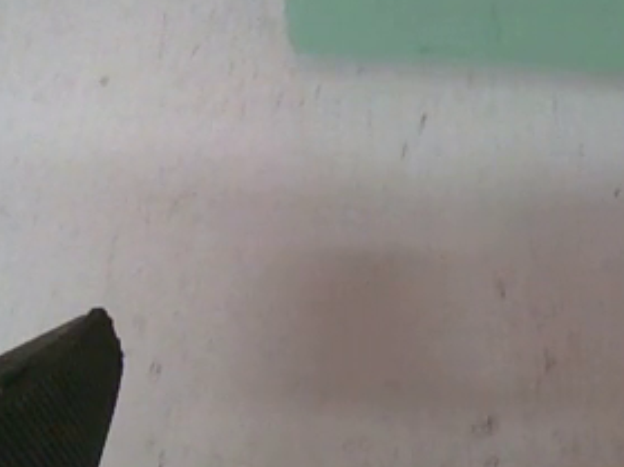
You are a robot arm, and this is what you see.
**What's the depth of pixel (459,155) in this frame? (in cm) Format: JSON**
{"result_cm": 22.7}

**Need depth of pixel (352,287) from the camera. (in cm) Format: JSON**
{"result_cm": 21.1}

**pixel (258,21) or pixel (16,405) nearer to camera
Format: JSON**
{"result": "pixel (16,405)"}

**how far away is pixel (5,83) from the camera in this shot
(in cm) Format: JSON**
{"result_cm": 24.5}

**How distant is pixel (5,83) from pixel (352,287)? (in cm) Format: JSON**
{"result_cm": 11.0}

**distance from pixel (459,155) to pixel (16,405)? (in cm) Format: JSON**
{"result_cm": 14.1}

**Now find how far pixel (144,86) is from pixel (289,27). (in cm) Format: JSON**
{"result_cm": 4.2}

